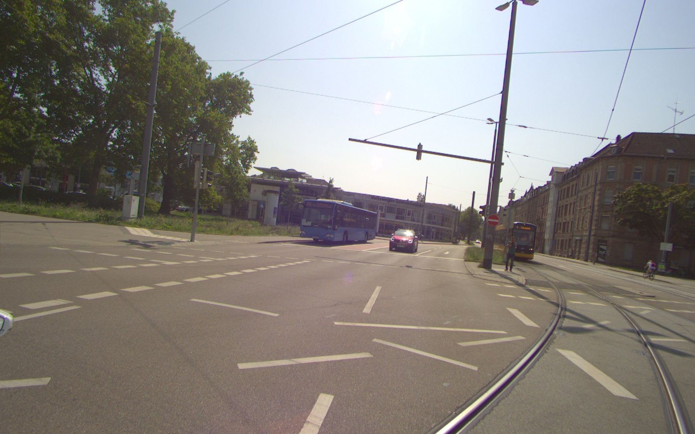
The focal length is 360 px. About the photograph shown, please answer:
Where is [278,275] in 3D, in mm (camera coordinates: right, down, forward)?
(-1783, 1179, 9043)

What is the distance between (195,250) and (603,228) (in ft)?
192

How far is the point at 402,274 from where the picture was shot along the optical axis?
39.6 ft

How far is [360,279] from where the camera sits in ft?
32.4

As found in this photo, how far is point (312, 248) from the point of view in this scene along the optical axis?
20288mm

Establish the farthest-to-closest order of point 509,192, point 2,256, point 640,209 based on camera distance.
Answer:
point 640,209
point 509,192
point 2,256

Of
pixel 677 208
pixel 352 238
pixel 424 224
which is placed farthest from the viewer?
pixel 424 224

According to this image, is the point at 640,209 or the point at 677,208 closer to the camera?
the point at 677,208

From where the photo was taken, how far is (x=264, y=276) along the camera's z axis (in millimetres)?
8589

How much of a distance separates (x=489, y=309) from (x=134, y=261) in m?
8.32

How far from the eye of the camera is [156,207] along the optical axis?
143ft

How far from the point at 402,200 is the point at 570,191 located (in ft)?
104

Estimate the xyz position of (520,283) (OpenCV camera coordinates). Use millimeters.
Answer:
(6387, 2042, 13316)

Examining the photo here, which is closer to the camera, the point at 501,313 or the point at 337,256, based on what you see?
the point at 501,313

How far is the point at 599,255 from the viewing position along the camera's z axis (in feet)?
173

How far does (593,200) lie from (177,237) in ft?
189

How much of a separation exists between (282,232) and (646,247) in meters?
51.3

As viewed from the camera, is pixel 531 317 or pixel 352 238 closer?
pixel 531 317

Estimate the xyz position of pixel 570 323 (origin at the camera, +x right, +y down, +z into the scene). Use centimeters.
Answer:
(463, 195, 747)

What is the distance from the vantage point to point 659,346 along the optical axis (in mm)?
6408

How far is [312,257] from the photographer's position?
585 inches

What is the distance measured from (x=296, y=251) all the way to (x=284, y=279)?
29.2ft

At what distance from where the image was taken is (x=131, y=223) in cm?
1791
